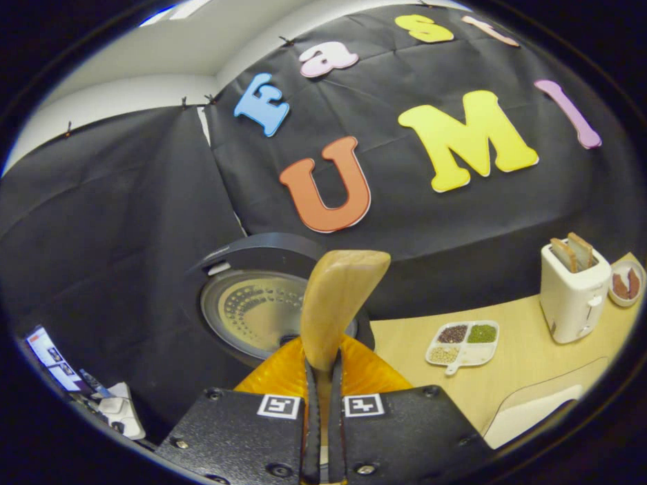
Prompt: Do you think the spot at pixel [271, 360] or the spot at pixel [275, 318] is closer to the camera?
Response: spot at pixel [271, 360]

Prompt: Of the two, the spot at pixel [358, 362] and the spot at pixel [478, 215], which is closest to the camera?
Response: spot at pixel [358, 362]

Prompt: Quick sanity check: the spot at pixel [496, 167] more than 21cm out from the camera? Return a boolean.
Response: true

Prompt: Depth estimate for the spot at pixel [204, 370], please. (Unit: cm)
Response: 61.5

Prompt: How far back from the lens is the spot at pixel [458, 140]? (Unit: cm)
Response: 48.6

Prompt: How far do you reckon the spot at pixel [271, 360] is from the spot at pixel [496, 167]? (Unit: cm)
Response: 69.8

